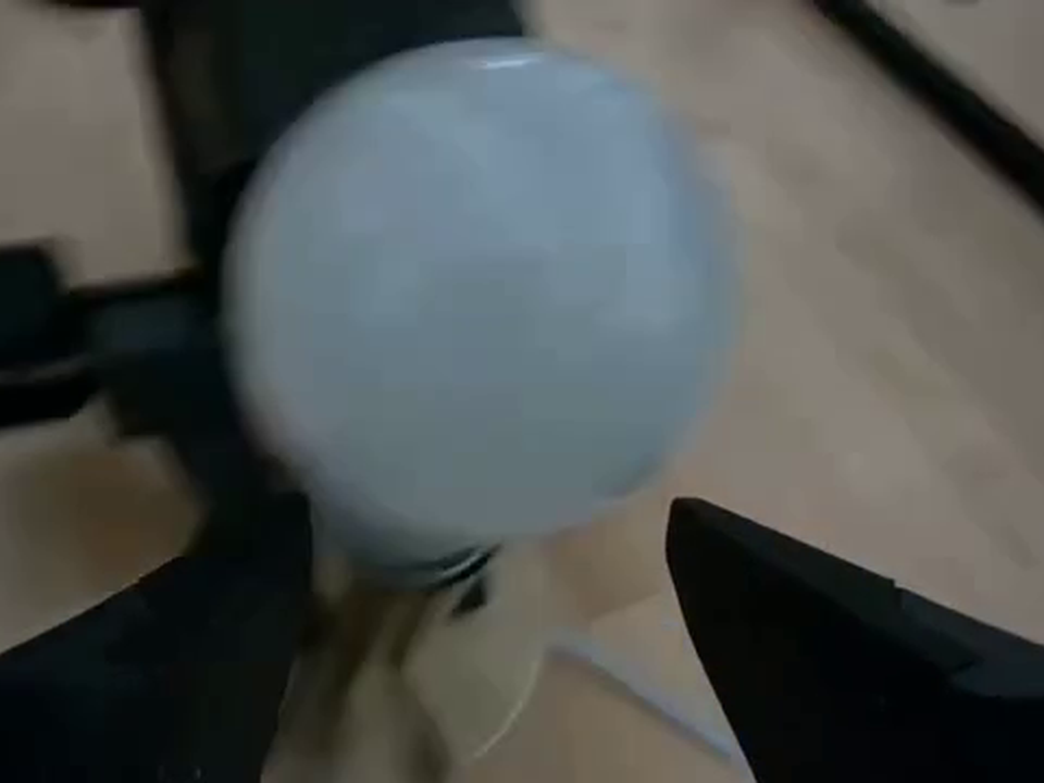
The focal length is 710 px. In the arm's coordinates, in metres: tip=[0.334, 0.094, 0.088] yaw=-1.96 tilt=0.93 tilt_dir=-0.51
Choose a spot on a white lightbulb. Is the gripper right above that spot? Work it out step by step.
White lightbulb: pixel (483, 275)
Spot straight below the gripper: (488, 515)
Offset right in the image ≈ -0.012 m
Offset up in the image ≈ 0.008 m
Image right, in the arm's axes = (cos(yaw), sin(yaw)) = (cos(-1.96), sin(-1.96)) = (-0.379, -0.925)
Image up, in the arm's axes = (-sin(yaw), cos(yaw)) = (0.925, -0.379)
Move = offset right × image right + offset up × image up = -0.012 × (-0.379, -0.925) + 0.008 × (0.925, -0.379) = (0.012, 0.008) m
Target = tip + move = (0.334, 0.094) + (0.012, 0.008) = (0.346, 0.102) m
Length of the move = √(0.012² + 0.008²) = 0.014 m
Lined up (within 0.02 m)? 0.014 < 0.02, so yes
